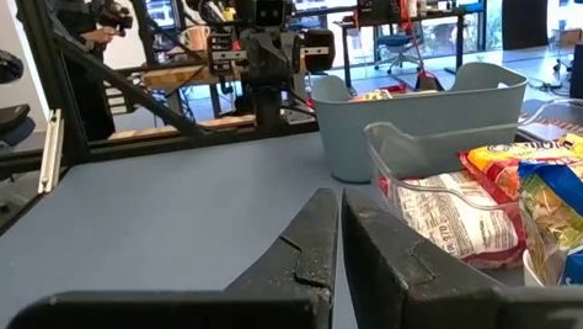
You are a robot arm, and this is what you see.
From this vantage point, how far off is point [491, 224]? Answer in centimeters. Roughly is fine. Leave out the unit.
31
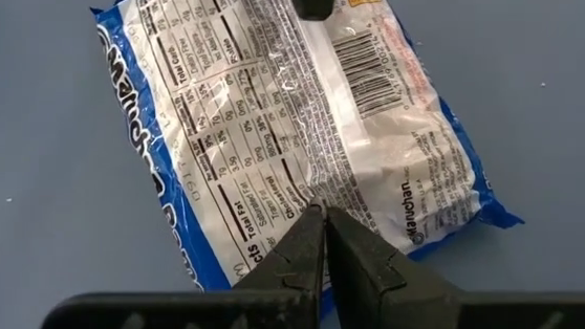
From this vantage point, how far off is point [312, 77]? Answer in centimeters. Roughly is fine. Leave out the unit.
11
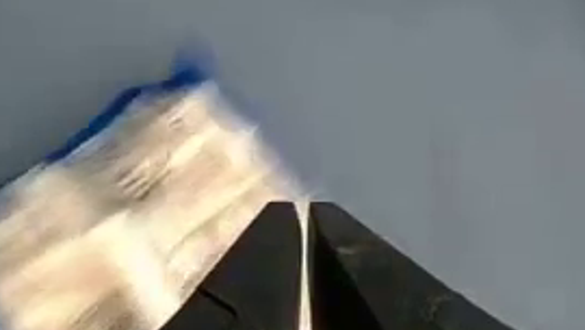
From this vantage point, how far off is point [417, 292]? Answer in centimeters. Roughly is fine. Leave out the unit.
8
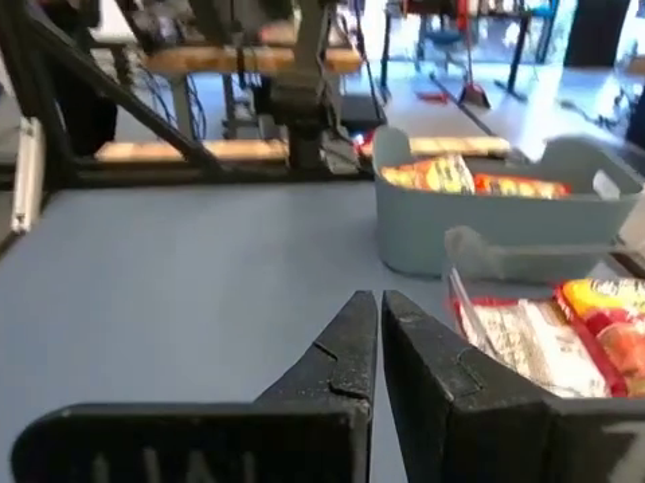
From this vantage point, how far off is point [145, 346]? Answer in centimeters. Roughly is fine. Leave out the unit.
40
